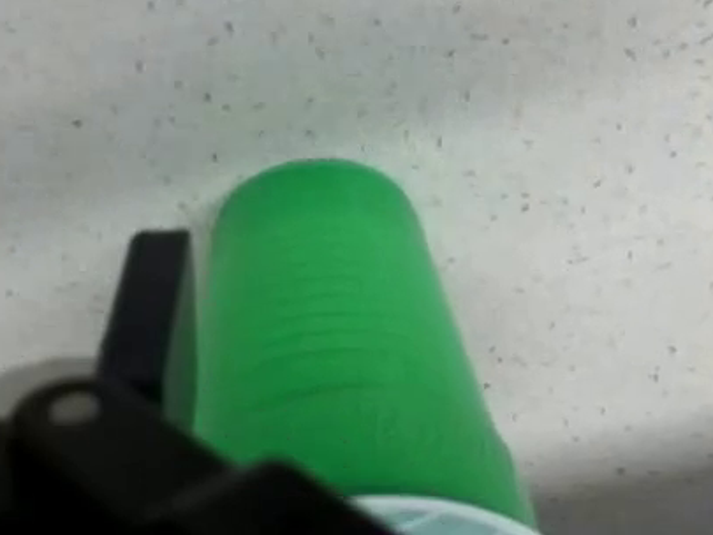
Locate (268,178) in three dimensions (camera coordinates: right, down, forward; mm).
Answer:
(-23, -24, 338)

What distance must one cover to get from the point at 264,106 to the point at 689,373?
17.8cm

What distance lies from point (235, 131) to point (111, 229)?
1.96 inches

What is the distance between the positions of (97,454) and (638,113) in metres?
0.258

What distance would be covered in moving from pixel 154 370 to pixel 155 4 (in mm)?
194

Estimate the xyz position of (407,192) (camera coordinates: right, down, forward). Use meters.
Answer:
(0.014, -0.021, 0.357)

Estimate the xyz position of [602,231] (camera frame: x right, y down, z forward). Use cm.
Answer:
(7.0, -1.1, 37.4)

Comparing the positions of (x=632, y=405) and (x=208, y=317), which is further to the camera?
(x=632, y=405)

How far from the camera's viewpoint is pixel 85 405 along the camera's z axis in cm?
11.7

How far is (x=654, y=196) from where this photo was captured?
0.365 meters

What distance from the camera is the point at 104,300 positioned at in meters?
0.378

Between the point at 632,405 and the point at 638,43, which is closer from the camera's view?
the point at 638,43

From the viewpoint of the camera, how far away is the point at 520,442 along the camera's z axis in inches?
17.54

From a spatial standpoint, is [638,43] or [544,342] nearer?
[638,43]

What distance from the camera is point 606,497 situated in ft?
1.546

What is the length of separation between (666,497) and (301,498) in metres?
0.399

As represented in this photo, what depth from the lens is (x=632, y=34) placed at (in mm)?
323

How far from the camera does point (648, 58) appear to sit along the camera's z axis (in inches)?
12.95

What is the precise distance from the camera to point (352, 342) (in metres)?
0.271

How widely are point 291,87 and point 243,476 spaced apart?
0.235 metres

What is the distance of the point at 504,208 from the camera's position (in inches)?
14.35
